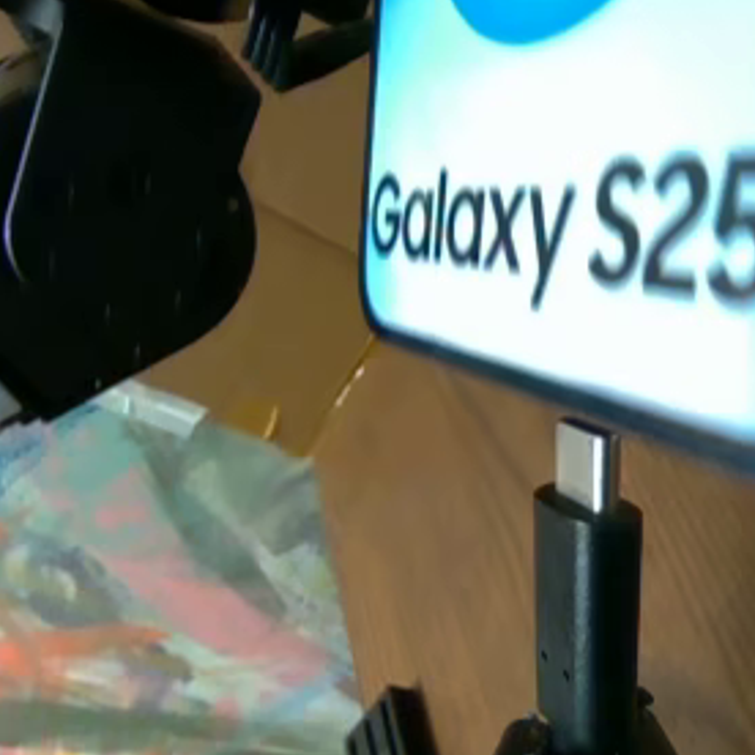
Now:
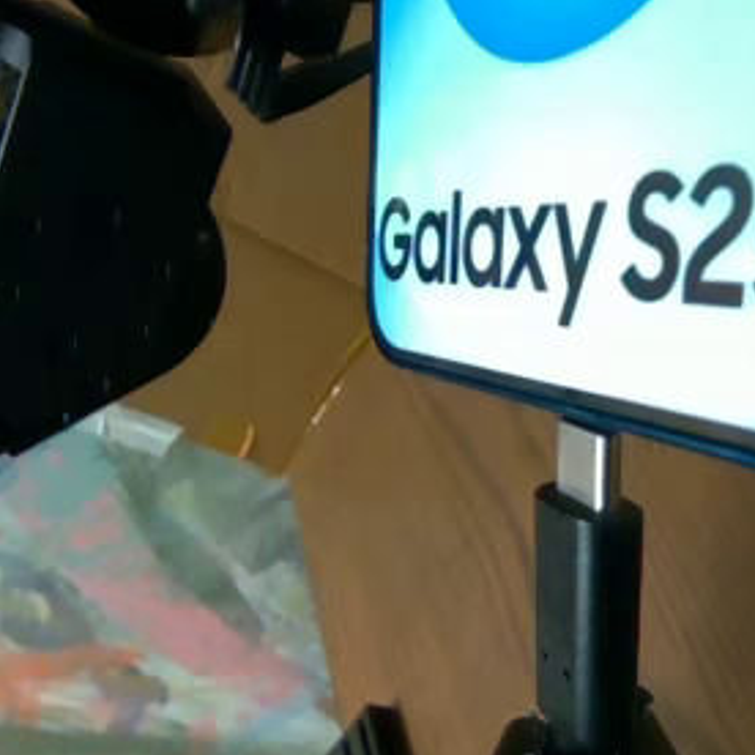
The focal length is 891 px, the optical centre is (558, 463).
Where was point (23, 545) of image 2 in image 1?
[50, 524]
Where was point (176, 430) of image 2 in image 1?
[200, 411]
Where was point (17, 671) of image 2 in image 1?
[45, 648]
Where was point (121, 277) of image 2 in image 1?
[154, 251]
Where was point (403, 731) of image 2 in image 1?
[424, 713]
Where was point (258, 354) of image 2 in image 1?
[283, 335]
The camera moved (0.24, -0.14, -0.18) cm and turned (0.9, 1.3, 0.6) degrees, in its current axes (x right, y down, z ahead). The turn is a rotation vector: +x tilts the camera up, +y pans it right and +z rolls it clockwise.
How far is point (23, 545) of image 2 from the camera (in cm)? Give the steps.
Same point in image 1: (50, 524)
Lens distortion: small
With the camera's turn undone = (50, 524) rotated by (-0.9, -1.3, -0.6) degrees = (23, 544)
Shift in y = 544 - 545 = -1 px, too small to triangulate
Estimated depth ≈ 84.4 cm
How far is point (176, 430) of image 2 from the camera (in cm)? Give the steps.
Same point in image 1: (200, 411)
Lens distortion: small
With the camera's turn undone = (200, 411) rotated by (-0.9, -1.3, -0.6) degrees = (176, 428)
Shift in y = 428 - 430 = -2 px, too small to triangulate
Estimated depth ≈ 82.9 cm
